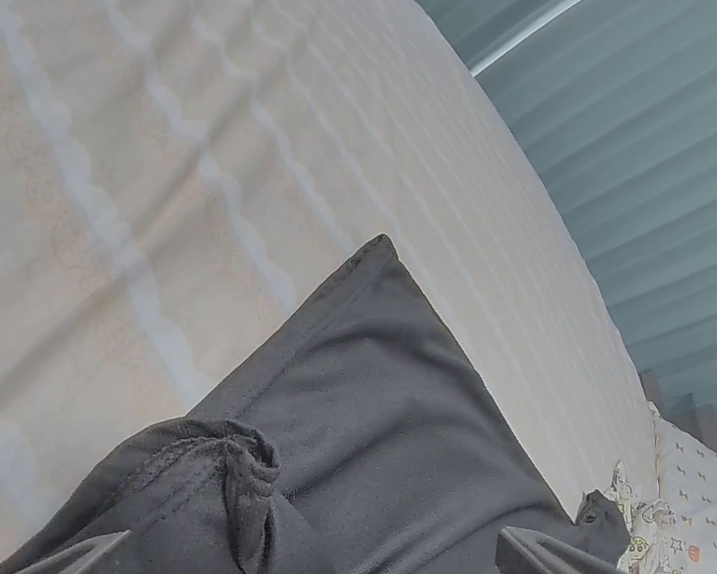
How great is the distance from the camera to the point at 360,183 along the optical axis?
0.330 m

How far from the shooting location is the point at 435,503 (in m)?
0.223

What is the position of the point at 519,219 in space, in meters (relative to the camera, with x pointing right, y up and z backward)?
(0.295, 0.127, -0.713)

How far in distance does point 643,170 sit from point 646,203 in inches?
4.88

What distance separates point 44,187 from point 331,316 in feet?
0.518

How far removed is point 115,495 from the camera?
103 mm

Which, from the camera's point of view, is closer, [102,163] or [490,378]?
[102,163]

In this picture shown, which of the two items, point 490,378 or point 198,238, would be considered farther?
point 490,378

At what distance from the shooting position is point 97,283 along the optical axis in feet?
0.461

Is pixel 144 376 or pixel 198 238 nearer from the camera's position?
pixel 144 376

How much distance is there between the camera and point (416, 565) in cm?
18.7

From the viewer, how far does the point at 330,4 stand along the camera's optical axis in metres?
0.528

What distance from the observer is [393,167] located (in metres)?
0.395

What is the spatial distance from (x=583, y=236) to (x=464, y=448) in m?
1.490

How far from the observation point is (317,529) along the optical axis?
0.518 ft

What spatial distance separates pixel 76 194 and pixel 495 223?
534mm

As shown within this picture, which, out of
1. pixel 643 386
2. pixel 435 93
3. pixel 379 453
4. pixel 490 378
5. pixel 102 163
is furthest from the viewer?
pixel 643 386

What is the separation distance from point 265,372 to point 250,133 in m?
0.165

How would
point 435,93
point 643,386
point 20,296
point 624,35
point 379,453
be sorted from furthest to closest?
point 643,386
point 624,35
point 435,93
point 379,453
point 20,296

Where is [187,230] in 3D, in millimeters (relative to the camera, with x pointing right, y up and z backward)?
(-83, 29, -185)

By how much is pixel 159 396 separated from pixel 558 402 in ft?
1.622

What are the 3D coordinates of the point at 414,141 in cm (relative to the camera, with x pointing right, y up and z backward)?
(6.8, 17.5, -47.3)

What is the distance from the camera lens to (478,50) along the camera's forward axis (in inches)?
54.73
